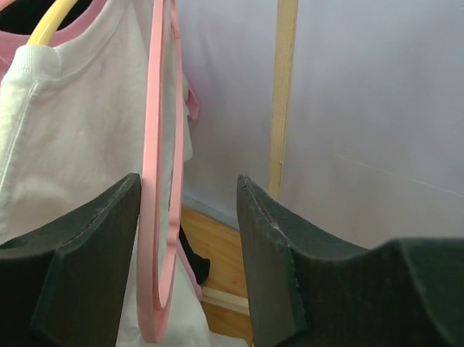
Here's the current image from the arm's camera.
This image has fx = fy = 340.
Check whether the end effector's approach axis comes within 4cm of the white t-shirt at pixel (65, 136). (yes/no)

No.

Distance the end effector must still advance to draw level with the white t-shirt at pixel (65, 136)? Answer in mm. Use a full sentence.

The forward offset of the white t-shirt at pixel (65, 136) from the gripper's fingertips along the approach axis is 63mm.

